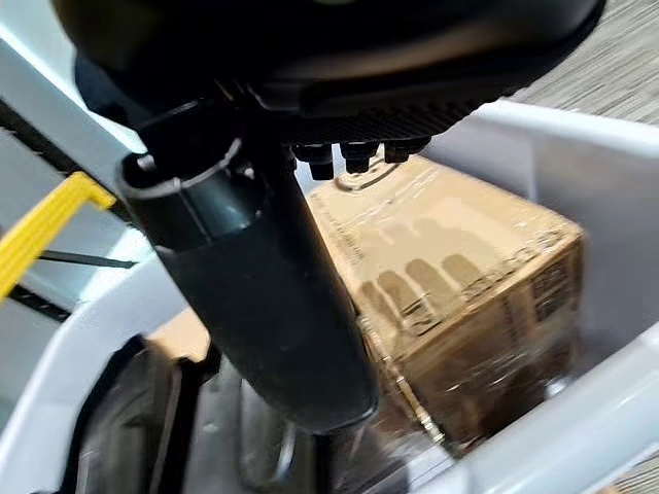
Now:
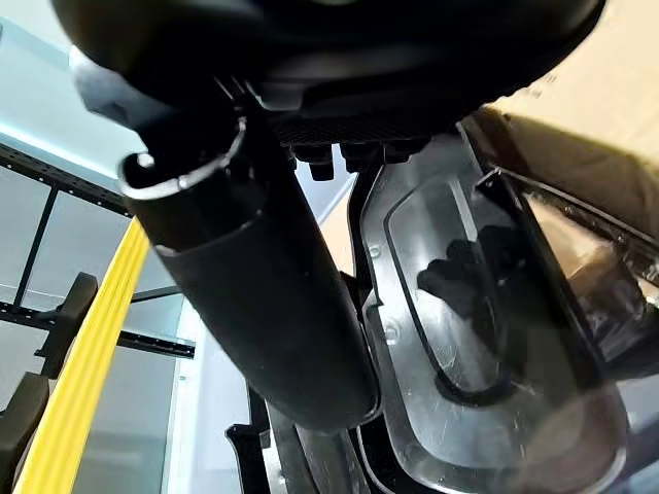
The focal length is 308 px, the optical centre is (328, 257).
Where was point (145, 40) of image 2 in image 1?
on the gripper
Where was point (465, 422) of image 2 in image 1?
out of view
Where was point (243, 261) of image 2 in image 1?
on the gripper
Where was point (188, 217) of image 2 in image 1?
on the gripper
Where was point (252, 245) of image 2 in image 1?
on the gripper
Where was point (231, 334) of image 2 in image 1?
on the gripper
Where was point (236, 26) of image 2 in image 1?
on the gripper
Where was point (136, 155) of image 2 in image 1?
on the gripper
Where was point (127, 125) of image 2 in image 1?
on the gripper
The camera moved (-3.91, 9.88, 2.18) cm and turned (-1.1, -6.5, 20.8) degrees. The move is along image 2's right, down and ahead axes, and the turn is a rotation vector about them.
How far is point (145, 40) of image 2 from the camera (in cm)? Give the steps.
Same point in image 1: it moves with the camera, so can't triangulate
Depth by eye ≈ 4.1 cm
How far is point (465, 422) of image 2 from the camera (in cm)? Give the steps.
Same point in image 1: out of view, so can't triangulate
Depth by eye ≈ 14.9 cm
